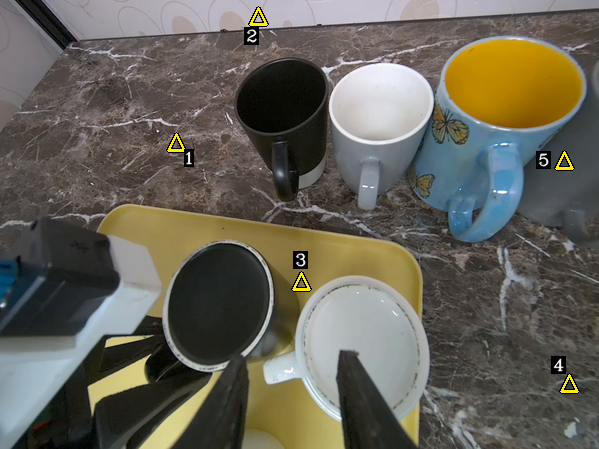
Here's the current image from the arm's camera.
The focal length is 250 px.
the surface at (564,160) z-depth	19.2 cm
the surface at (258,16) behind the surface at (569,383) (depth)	26.3 cm
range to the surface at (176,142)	37.1 cm
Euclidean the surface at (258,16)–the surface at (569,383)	61.5 cm
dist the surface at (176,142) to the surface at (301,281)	27.6 cm
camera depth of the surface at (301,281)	25.8 cm
